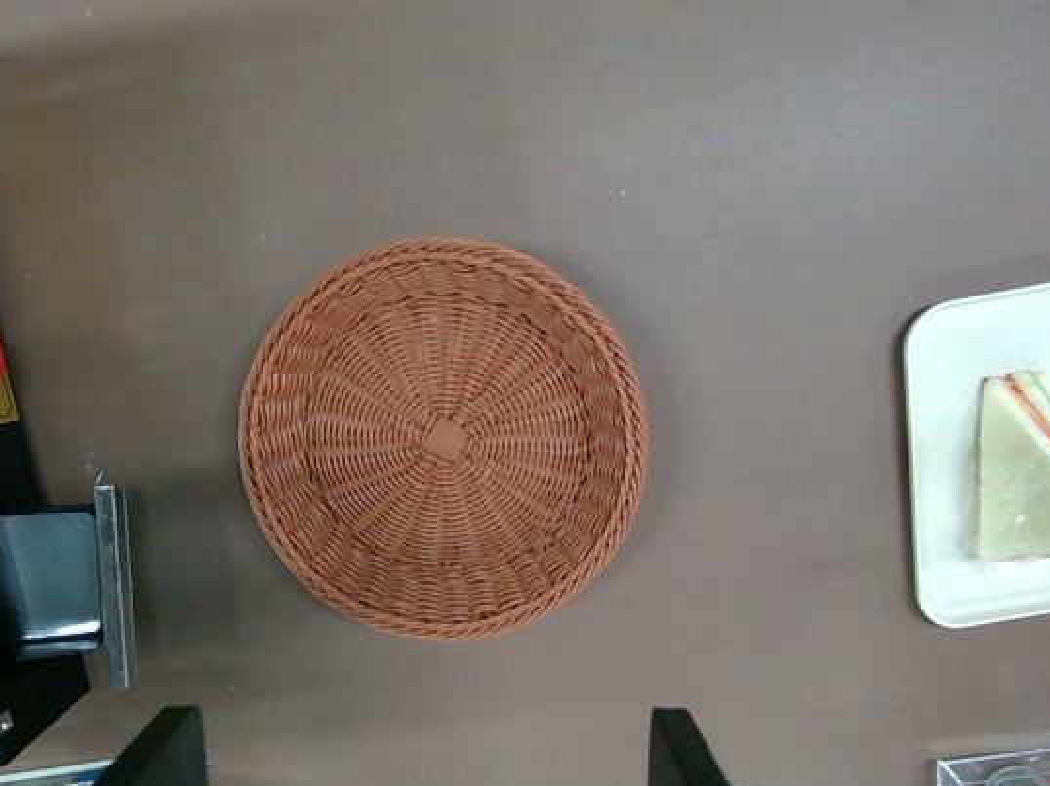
the basket measured width = 29.2 centimetres
depth of the basket = 58.3 centimetres
